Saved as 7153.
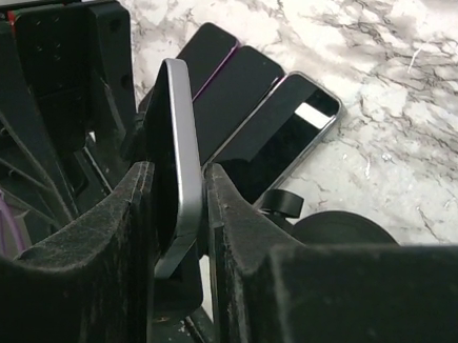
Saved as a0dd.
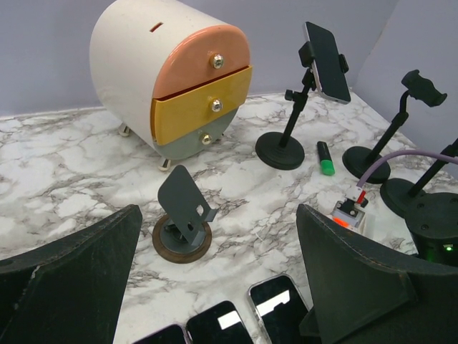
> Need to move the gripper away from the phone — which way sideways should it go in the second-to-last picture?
left
